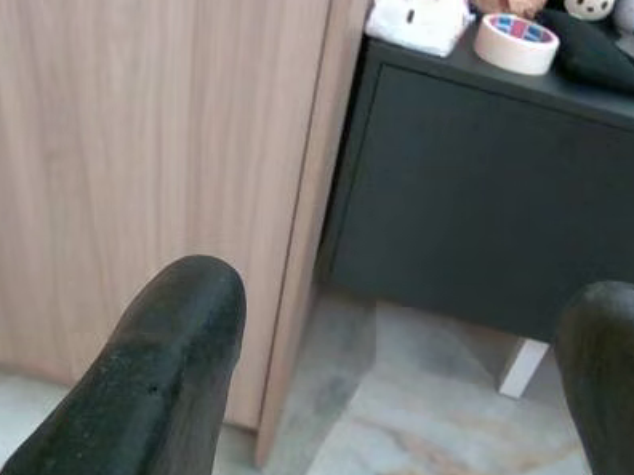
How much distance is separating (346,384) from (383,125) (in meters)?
0.48

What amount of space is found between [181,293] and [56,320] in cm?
76.4

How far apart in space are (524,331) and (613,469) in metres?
0.83

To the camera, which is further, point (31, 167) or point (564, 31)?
point (564, 31)

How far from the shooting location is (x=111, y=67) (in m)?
0.58

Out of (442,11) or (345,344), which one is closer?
(442,11)

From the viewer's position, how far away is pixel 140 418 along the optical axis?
0.207 ft

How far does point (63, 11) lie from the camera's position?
55.8 centimetres

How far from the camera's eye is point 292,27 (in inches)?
20.67

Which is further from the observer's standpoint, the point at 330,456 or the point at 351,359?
the point at 351,359

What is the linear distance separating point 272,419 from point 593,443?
0.77 meters

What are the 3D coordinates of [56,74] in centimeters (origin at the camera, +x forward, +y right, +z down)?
(59.4, -22.9, -14.4)

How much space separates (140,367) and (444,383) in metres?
1.07

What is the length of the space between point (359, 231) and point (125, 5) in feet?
1.30

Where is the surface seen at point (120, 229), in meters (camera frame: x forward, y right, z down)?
(0.686, -0.203, -0.008)

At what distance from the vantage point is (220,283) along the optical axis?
0.322 ft

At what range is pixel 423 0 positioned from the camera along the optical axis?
67.3 cm

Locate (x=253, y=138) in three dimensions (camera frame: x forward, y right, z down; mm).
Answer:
(592, -56, -89)

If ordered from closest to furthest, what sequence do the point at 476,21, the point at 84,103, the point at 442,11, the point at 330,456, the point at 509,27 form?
1. the point at 84,103
2. the point at 442,11
3. the point at 509,27
4. the point at 476,21
5. the point at 330,456

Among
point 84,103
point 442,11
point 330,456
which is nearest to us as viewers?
point 84,103

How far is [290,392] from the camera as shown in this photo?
101.0cm

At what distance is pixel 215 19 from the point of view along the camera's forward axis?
1.755 ft

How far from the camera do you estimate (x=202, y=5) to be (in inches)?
20.87
